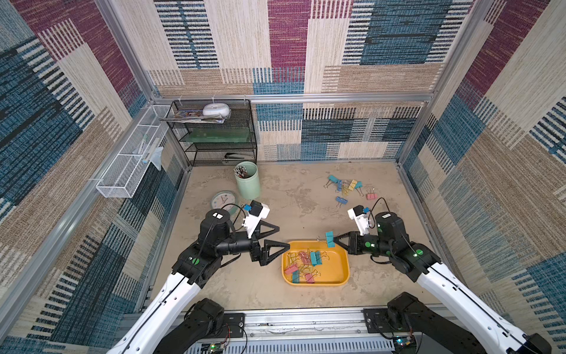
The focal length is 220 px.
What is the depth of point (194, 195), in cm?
109.9
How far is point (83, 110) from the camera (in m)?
0.64
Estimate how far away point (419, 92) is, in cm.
95.9
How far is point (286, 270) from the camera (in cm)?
85.1
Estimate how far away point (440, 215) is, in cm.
97.0
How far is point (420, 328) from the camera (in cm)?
60.1
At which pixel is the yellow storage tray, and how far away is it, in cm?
(296, 245), 92.3 cm
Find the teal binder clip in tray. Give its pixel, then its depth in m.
(296, 274), 0.836 m
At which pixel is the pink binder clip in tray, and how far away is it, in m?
(290, 270), 0.844 m
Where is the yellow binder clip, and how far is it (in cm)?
(293, 257), 87.8 cm
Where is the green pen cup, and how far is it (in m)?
(246, 173), 0.964 m
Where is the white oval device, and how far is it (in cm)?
(211, 110), 91.2 cm
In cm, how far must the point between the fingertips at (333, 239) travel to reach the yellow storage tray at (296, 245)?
22.3
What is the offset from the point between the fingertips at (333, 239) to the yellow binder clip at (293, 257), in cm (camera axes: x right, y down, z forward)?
-13.1, 10.3, 13.2
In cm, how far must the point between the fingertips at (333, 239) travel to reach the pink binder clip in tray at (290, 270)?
22.3
